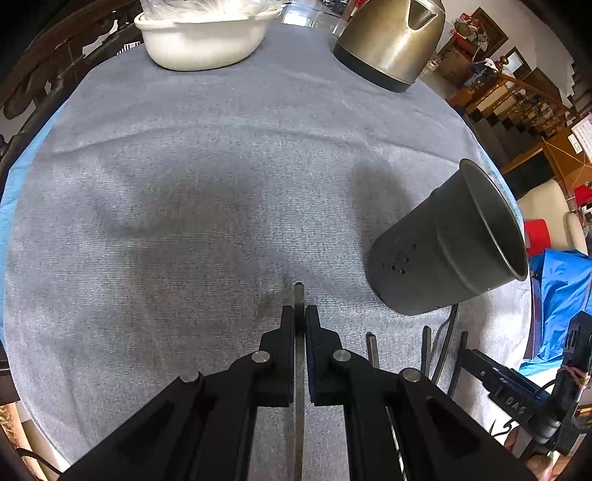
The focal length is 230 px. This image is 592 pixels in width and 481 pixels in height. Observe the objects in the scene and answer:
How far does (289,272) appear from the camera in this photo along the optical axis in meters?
0.156

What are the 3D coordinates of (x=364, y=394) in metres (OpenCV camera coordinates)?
(0.021, 0.043, 0.057)

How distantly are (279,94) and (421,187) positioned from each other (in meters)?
0.194

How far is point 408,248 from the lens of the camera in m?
0.135

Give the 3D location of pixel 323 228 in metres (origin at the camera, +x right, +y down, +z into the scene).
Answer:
(0.021, -0.020, 0.173)

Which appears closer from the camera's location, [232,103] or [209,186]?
[209,186]

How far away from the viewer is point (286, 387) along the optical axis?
6.6 cm

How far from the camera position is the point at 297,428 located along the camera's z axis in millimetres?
122

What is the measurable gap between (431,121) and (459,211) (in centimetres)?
34.2

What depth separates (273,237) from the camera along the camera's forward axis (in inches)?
6.27

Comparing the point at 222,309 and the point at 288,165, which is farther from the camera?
the point at 288,165

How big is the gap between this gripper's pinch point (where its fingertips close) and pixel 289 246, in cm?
5.0

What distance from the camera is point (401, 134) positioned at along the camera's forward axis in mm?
250

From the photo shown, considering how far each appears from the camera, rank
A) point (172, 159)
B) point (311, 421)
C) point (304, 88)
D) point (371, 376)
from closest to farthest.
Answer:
point (371, 376) → point (311, 421) → point (172, 159) → point (304, 88)

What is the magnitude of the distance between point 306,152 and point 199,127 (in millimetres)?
101

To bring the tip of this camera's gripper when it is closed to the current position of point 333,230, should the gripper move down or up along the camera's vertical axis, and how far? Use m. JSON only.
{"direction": "up", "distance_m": 0.053}

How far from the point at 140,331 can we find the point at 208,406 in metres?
0.092

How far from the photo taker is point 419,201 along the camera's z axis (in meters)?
0.218

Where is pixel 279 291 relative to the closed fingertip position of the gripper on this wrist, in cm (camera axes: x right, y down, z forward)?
(-1.1, -1.0, 2.0)

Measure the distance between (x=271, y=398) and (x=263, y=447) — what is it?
10.6 centimetres

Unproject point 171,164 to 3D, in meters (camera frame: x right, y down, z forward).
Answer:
(-0.098, -0.071, 0.151)

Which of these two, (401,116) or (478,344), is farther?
(401,116)

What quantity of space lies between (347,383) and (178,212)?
0.480ft

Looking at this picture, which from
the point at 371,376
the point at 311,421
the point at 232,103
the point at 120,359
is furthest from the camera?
the point at 232,103

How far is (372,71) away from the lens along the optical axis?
0.267 metres

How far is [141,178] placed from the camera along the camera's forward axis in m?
0.141

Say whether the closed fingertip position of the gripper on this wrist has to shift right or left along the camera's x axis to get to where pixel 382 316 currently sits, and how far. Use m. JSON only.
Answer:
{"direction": "right", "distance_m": 0.069}
